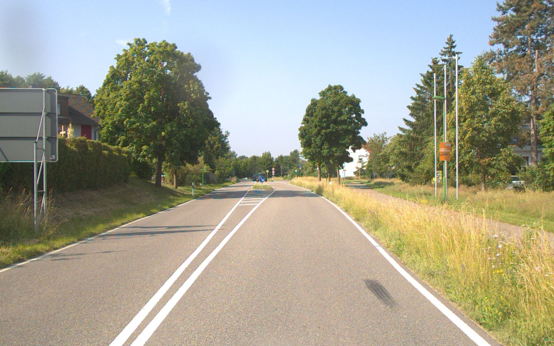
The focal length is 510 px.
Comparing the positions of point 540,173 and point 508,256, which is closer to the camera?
point 508,256

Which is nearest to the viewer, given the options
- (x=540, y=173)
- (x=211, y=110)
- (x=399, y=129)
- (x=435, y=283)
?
(x=435, y=283)

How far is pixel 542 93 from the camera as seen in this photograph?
3817cm

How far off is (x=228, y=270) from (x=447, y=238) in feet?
11.2

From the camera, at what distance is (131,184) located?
1272 inches

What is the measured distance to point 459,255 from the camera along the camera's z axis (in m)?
6.60

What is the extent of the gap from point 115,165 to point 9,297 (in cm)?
2259

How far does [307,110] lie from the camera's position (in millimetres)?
52974

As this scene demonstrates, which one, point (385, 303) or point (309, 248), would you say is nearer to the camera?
point (385, 303)

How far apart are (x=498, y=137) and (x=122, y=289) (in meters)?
30.9

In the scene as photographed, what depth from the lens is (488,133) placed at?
32.2 meters

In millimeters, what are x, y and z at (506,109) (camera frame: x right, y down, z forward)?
(14504, -3846, 32210)

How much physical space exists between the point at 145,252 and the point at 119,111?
28421 mm

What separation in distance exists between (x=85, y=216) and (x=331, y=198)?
17.7 metres

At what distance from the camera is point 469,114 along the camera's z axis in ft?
108

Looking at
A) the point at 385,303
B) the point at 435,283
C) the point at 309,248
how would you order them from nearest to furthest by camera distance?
1. the point at 385,303
2. the point at 435,283
3. the point at 309,248

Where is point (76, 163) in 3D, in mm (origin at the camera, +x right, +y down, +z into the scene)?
(-8417, -383, 21753)

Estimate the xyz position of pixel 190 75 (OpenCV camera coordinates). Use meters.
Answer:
(-6.05, -6.46, 36.06)

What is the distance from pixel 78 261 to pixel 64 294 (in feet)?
10.0

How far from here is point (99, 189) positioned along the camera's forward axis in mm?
25964

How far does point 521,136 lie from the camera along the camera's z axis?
41.2m

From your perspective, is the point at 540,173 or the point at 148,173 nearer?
the point at 540,173

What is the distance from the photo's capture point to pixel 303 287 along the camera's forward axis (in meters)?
7.09
